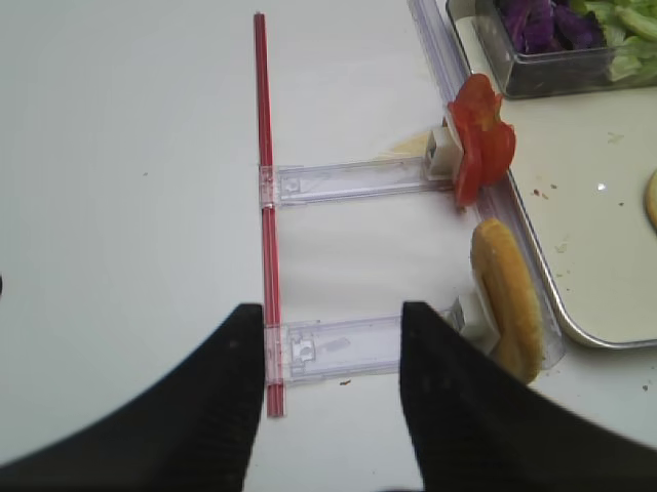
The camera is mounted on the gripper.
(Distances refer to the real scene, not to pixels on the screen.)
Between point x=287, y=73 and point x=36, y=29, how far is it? About 10.2 inches
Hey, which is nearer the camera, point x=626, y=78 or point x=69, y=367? Point x=69, y=367
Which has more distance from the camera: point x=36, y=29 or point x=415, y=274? Point x=36, y=29
